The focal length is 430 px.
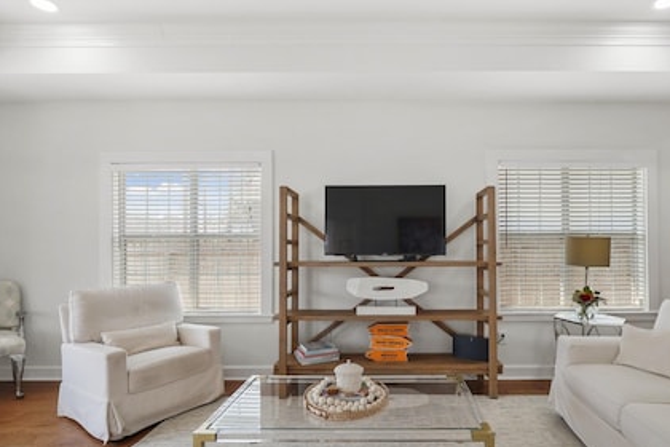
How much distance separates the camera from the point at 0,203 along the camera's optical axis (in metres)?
4.11

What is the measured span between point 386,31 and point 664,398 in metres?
2.77

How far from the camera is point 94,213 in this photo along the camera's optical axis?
4.03m

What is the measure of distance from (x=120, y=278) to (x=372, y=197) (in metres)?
2.35

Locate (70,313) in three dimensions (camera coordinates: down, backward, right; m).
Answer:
(0.63, -3.19, -1.80)

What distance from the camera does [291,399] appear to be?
2.30 metres

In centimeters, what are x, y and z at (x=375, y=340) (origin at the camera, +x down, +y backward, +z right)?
(93, -337, 34)

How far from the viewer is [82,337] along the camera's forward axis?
316 cm

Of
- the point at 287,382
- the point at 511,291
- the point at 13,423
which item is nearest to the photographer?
the point at 287,382

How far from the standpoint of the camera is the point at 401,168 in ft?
12.3

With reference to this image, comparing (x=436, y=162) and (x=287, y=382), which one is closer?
(x=287, y=382)

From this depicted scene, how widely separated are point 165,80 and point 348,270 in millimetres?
2055

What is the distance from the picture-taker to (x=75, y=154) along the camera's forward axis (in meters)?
4.05

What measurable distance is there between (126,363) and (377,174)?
2306 millimetres

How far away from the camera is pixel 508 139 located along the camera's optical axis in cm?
365

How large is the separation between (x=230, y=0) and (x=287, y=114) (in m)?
1.08

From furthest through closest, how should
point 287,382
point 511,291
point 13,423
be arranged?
point 511,291 → point 13,423 → point 287,382

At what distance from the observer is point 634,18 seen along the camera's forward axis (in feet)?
9.32

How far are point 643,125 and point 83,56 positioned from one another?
4.48 meters

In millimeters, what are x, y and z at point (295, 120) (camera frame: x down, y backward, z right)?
(-891, -3845, -313)

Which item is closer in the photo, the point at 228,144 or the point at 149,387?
the point at 149,387

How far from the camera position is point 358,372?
7.17 ft

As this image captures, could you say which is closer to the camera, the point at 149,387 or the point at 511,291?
the point at 149,387
